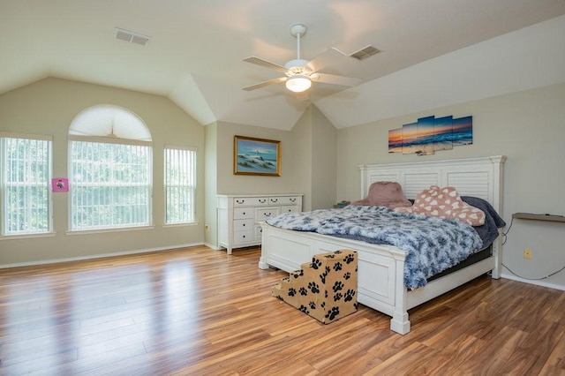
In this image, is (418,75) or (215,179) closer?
(418,75)

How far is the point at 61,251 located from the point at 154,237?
4.20 ft

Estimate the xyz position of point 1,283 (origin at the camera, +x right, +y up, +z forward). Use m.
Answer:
(-3.23, -1.10, 3.31)

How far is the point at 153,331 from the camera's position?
2.28m

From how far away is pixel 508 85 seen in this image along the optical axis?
3.61 meters

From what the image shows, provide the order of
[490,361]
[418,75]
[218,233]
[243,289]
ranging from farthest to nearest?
[218,233] → [418,75] → [243,289] → [490,361]

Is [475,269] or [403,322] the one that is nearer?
[403,322]

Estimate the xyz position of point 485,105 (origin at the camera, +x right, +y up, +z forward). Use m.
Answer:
(2.75, 1.12, 3.90)

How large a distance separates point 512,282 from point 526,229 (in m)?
0.67

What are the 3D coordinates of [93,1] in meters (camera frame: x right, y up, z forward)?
(-1.61, 1.59, 2.46)

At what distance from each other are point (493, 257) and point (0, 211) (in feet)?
21.3

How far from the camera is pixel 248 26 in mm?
2877

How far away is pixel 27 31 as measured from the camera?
2816 millimetres

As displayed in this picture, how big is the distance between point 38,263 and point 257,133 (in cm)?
397

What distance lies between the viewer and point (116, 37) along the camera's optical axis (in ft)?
10.1

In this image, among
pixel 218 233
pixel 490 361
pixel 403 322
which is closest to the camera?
pixel 490 361

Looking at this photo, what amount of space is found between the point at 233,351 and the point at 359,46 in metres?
3.26

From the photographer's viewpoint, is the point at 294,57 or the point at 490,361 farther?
the point at 294,57

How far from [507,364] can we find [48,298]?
3.96 metres

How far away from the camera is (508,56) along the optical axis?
3.29 meters

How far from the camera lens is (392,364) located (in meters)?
1.88

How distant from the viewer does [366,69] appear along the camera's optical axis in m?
3.94

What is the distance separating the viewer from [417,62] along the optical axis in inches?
148
